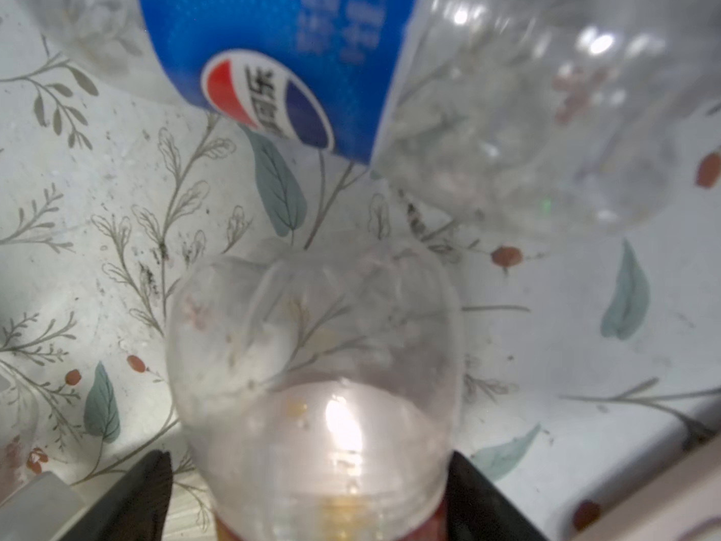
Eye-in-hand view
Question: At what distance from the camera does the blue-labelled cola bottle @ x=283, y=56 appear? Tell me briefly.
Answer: The blue-labelled cola bottle @ x=283, y=56 sits about 5.2 cm away.

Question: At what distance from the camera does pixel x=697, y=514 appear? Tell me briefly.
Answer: Pixel x=697, y=514 sits about 10.6 cm away.

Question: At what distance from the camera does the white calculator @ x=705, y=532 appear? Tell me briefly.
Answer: The white calculator @ x=705, y=532 sits about 10.6 cm away.

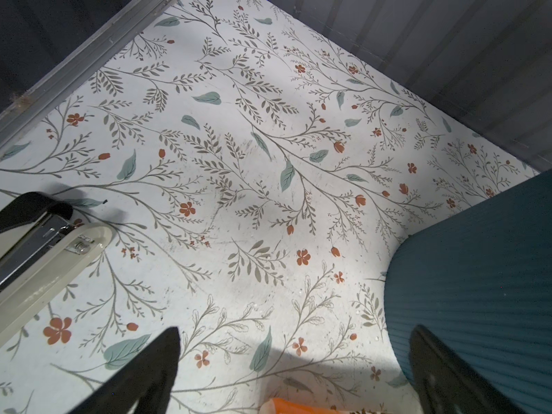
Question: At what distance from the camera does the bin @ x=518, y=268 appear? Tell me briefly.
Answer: The bin @ x=518, y=268 sits about 13.3 cm away.

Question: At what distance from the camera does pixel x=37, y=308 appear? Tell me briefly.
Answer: Pixel x=37, y=308 sits about 19.3 cm away.

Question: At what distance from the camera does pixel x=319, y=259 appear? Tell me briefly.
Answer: Pixel x=319, y=259 sits about 25.3 cm away.

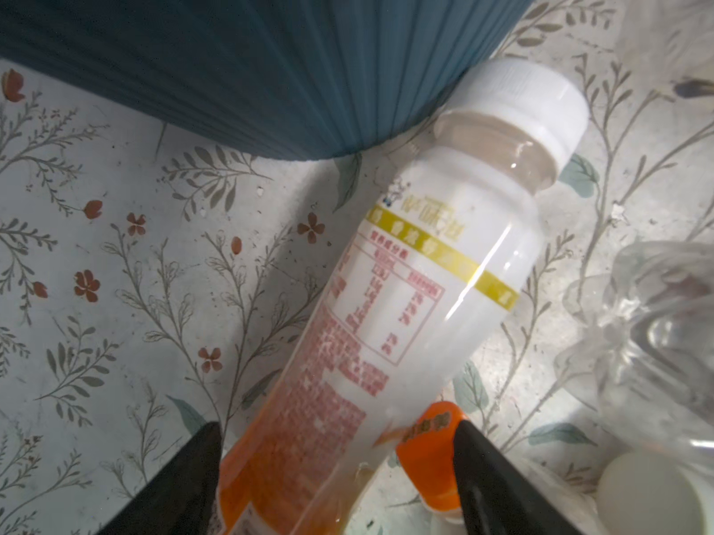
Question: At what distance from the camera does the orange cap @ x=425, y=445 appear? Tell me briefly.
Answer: The orange cap @ x=425, y=445 sits about 11.0 cm away.

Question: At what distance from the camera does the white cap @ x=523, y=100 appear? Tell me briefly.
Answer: The white cap @ x=523, y=100 sits about 8.5 cm away.

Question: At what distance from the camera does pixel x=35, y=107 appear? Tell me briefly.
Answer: Pixel x=35, y=107 sits about 14.6 cm away.

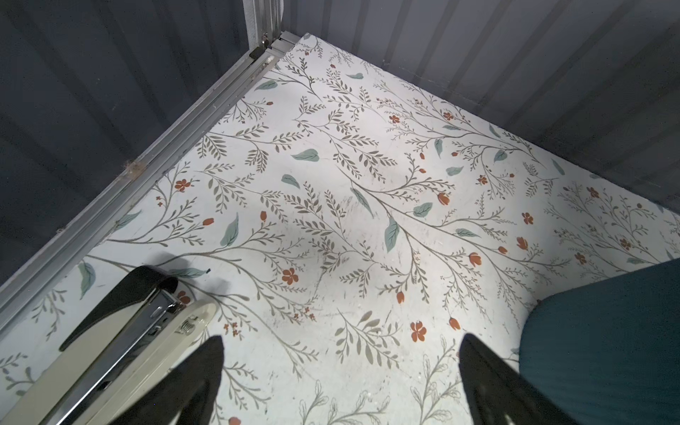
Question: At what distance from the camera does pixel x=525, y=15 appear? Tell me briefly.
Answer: Pixel x=525, y=15 sits about 29.4 cm away.

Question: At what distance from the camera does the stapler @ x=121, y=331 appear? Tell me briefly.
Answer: The stapler @ x=121, y=331 sits about 16.1 cm away.

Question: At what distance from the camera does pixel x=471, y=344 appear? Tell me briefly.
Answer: Pixel x=471, y=344 sits about 8.7 cm away.

